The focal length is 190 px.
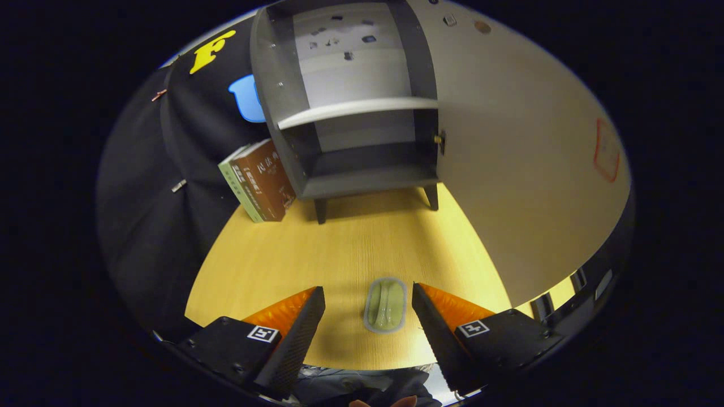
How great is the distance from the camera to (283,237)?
48.5 centimetres

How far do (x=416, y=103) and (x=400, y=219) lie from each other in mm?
326

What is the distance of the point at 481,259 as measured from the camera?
13.53 inches

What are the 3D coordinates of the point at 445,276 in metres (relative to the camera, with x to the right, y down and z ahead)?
(0.161, 0.153, 0.334)

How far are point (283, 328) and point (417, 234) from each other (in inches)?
15.51

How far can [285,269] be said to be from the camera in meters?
0.398

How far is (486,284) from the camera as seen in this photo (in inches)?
11.56

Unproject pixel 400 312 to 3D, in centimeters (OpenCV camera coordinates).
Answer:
(6.0, 20.8, 28.1)

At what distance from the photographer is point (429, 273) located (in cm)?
34.7

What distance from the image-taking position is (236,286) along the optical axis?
357mm

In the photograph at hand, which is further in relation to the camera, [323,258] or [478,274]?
[323,258]

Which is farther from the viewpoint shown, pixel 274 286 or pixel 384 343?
pixel 274 286

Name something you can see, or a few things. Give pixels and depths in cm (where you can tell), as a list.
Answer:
- clear oval pack (386, 304)
- cabinet door (526, 169)
- table (271, 254): 43.9 cm
- grey cabinet (350, 113): 31.5 cm
- small brass catch (438, 138): 33.5 cm

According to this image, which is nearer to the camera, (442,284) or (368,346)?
(368,346)

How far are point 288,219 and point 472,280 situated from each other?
533 millimetres

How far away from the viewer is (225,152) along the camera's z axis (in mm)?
564

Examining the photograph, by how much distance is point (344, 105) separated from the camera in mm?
385

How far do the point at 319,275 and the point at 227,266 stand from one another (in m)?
0.315
